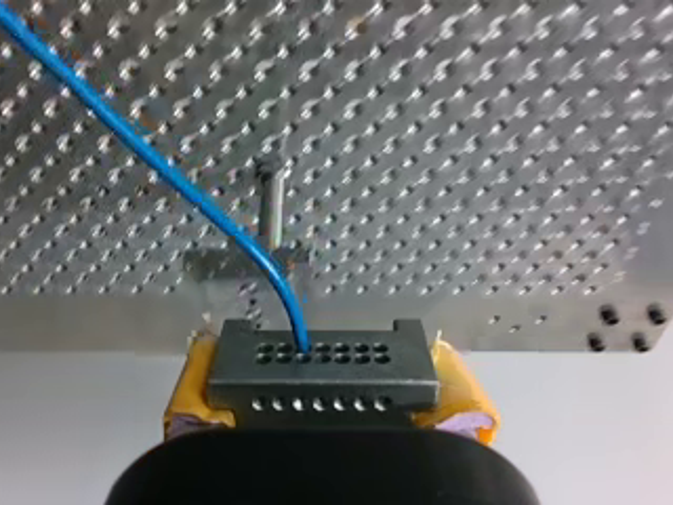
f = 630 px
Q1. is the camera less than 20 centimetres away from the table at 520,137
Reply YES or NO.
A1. NO

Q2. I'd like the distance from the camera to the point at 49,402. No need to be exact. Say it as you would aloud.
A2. sixty-five centimetres

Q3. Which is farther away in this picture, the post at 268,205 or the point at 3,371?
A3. the point at 3,371

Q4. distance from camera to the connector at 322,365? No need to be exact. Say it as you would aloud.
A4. twelve centimetres

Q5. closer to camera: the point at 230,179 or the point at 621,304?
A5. the point at 230,179

